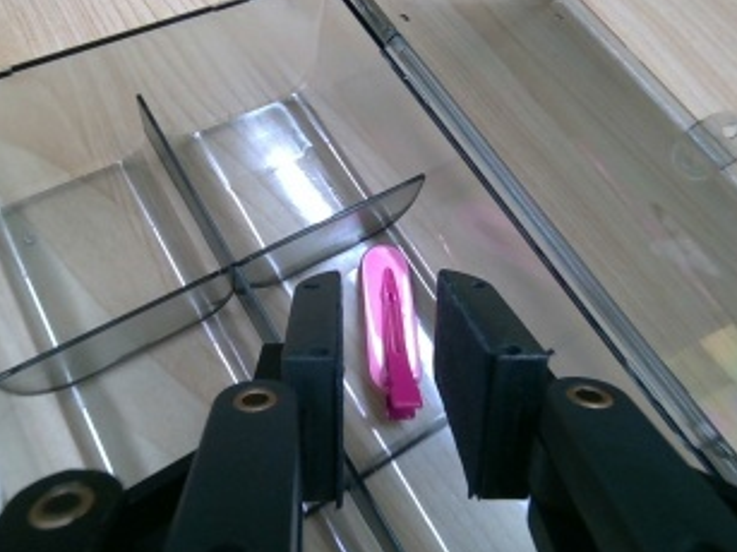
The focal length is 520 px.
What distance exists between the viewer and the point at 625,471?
0.057 meters

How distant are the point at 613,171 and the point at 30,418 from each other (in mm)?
204

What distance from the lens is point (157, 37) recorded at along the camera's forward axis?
0.434 ft

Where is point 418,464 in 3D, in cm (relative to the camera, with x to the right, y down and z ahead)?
(1.4, 5.1, 14.2)

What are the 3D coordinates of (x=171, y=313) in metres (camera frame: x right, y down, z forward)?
(-0.050, 0.010, 0.131)

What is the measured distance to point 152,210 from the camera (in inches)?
6.25

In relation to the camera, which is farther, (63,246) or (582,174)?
(582,174)

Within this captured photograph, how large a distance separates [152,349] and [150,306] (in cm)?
2.6

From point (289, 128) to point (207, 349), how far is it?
8.1 centimetres

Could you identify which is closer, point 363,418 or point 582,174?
point 363,418

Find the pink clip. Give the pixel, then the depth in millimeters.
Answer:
[387,332], 147 millimeters

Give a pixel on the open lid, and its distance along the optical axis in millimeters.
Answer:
(606,193), 192 millimeters

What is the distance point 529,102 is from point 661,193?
5.9 centimetres

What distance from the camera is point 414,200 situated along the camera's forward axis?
0.161m

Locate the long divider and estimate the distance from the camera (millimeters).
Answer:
[200, 214], 150 millimeters

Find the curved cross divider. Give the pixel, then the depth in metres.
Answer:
[330, 236], 0.146 metres

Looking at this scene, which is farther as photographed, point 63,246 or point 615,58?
point 615,58

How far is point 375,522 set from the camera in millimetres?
134

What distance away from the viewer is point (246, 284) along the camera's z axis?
0.141 meters

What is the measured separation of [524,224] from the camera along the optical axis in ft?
0.418

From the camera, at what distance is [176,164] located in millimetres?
151
